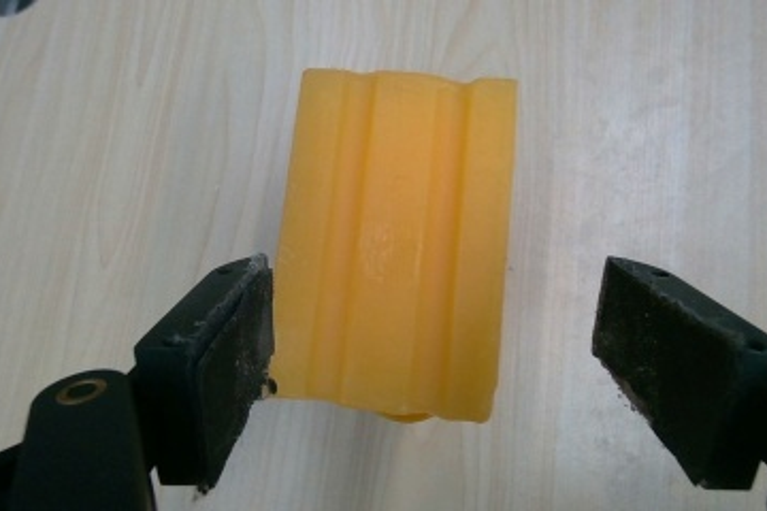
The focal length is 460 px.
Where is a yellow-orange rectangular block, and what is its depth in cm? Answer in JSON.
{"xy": [393, 245], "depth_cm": 13.9}
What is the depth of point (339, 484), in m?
0.213
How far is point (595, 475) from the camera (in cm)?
20.6
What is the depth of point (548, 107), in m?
0.233
